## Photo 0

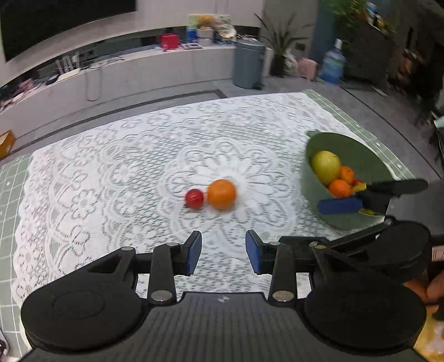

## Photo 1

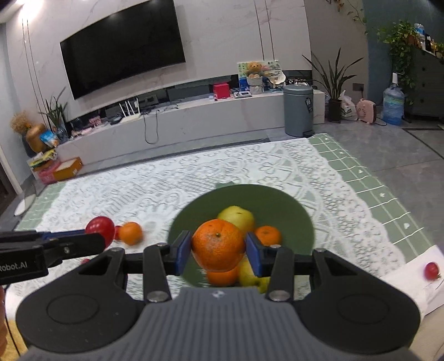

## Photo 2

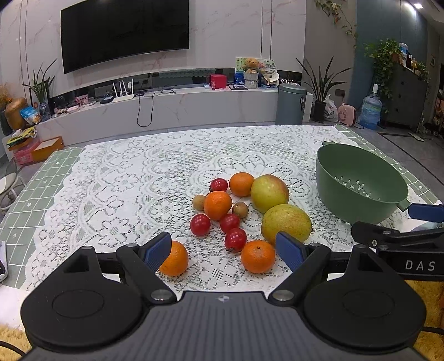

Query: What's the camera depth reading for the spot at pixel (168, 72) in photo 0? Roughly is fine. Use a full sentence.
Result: The spot at pixel (168, 72) in photo 0 has a depth from the camera of 146cm.
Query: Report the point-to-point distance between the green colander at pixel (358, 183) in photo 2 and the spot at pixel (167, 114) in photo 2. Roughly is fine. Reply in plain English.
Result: Straight-line distance, the green colander at pixel (358, 183) in photo 2 to the spot at pixel (167, 114) in photo 2: 161cm.
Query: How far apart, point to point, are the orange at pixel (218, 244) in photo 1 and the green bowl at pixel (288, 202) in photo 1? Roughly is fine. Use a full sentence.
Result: The Euclidean distance from the orange at pixel (218, 244) in photo 1 to the green bowl at pixel (288, 202) in photo 1 measures 20cm.
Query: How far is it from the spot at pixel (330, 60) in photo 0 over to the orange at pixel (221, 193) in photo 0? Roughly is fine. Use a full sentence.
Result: A string stretched from the spot at pixel (330, 60) in photo 0 to the orange at pixel (221, 193) in photo 0 would measure 253cm.
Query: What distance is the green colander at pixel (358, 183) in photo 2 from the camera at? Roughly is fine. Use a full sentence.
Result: The camera depth at the green colander at pixel (358, 183) in photo 2 is 41cm.
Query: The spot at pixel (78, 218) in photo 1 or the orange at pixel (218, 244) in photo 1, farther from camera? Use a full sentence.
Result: Between the spot at pixel (78, 218) in photo 1 and the orange at pixel (218, 244) in photo 1, the object deeper in the scene is the spot at pixel (78, 218) in photo 1.
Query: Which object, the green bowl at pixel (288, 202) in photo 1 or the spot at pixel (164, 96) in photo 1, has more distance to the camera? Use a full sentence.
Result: Of the green bowl at pixel (288, 202) in photo 1 and the spot at pixel (164, 96) in photo 1, the more distant from the viewpoint is the spot at pixel (164, 96) in photo 1.
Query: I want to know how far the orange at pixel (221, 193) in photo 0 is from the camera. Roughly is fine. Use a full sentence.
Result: The z-distance from the camera to the orange at pixel (221, 193) in photo 0 is 31cm.
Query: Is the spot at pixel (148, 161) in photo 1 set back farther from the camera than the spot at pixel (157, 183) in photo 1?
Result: Yes.
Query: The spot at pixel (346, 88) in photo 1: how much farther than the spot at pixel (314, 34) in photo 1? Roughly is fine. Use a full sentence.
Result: The additional distance from the camera to the spot at pixel (346, 88) in photo 1, beyond the spot at pixel (314, 34) in photo 1, is 32cm.
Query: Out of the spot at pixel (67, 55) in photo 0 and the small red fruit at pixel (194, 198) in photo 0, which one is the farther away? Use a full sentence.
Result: Out of the spot at pixel (67, 55) in photo 0 and the small red fruit at pixel (194, 198) in photo 0, the one further from the camera is the spot at pixel (67, 55) in photo 0.
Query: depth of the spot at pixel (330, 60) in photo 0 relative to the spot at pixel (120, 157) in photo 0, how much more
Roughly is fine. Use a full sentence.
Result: The depth of the spot at pixel (330, 60) in photo 0 exceeds that of the spot at pixel (120, 157) in photo 0 by 149cm.
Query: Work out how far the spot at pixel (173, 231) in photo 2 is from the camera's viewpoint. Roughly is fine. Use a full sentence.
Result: The camera sees the spot at pixel (173, 231) in photo 2 at a depth of 31cm.
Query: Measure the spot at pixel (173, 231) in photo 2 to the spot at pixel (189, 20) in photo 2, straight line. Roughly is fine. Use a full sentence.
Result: Taking depth into account, the spot at pixel (173, 231) in photo 2 and the spot at pixel (189, 20) in photo 2 are 191cm apart.
